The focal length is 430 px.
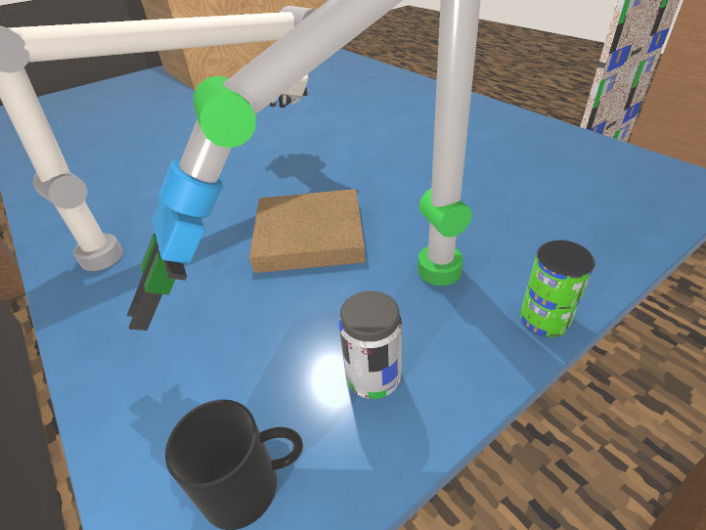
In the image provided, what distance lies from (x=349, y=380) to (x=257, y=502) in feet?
0.537

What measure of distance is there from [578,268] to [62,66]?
1701 mm

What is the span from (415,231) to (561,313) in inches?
11.88

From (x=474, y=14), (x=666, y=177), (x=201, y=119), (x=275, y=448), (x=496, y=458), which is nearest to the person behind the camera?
(x=201, y=119)

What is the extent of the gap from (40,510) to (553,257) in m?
1.388

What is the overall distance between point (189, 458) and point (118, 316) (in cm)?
32.6

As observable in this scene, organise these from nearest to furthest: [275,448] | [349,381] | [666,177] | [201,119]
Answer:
[201,119]
[275,448]
[349,381]
[666,177]

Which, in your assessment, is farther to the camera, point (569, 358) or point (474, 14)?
point (569, 358)

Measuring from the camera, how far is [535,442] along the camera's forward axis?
4.322 ft

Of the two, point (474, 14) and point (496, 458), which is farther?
point (496, 458)

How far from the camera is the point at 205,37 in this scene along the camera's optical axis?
0.662m

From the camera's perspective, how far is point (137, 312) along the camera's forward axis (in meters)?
0.507

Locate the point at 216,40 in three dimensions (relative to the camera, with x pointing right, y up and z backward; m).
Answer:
(-0.214, 0.352, -0.674)

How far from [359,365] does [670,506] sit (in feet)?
3.616

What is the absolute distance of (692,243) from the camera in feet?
2.320

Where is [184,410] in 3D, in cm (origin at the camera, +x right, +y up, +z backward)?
(-21.0, -18.1, -54.3)

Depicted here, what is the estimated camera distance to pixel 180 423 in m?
0.414

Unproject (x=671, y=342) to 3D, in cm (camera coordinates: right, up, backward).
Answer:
(113.9, -27.8, -154.7)

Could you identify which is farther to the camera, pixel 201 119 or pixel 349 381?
pixel 349 381

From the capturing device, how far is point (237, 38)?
2.260 ft

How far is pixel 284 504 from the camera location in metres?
0.455

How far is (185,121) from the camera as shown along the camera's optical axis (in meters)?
1.218

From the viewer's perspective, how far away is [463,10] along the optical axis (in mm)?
428
